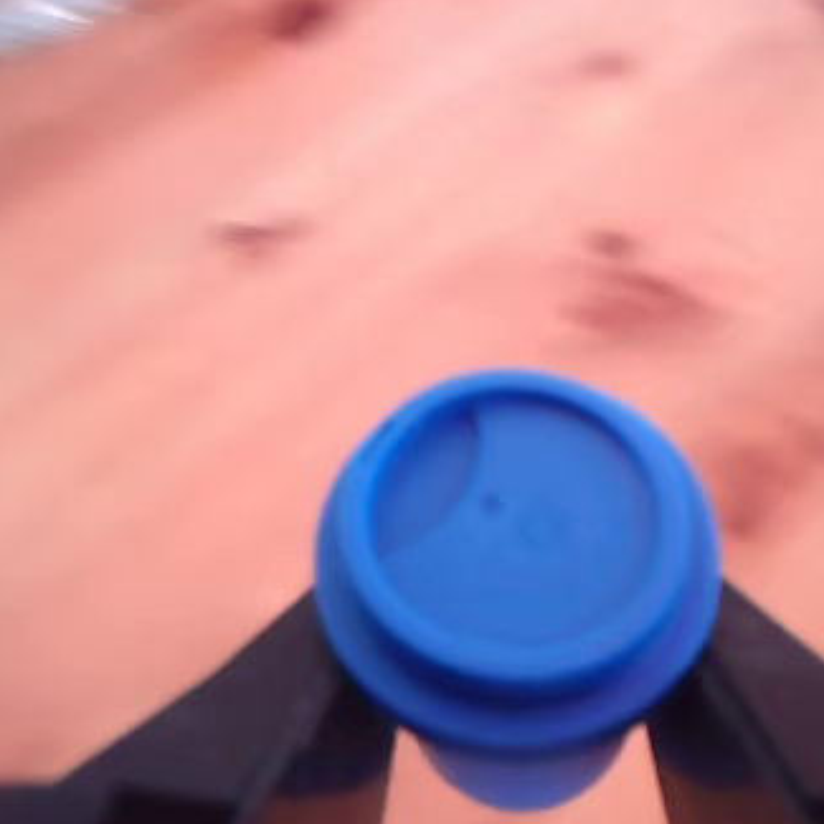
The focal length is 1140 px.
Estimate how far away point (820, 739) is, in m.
0.081
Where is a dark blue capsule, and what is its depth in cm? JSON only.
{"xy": [518, 546], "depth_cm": 9.7}
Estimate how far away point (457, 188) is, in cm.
41.6
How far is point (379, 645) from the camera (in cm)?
9.1
